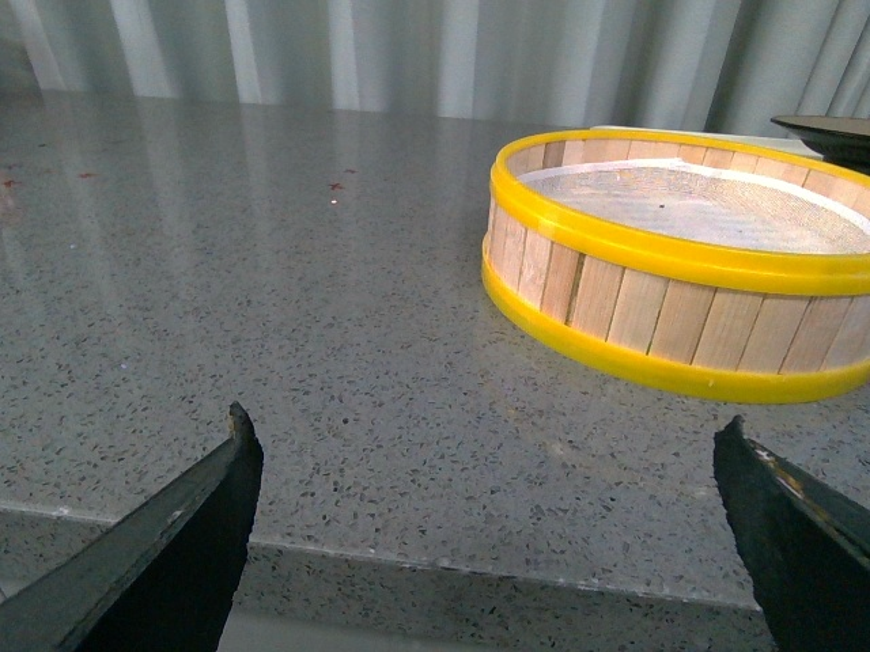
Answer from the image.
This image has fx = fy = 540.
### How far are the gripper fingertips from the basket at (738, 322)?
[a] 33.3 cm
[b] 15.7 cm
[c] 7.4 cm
b

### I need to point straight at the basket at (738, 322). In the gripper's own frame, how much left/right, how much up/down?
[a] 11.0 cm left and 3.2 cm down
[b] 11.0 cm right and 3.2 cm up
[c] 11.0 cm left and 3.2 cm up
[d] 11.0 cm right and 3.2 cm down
d

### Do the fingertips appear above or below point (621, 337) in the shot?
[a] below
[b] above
a

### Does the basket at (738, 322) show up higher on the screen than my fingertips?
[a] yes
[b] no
a

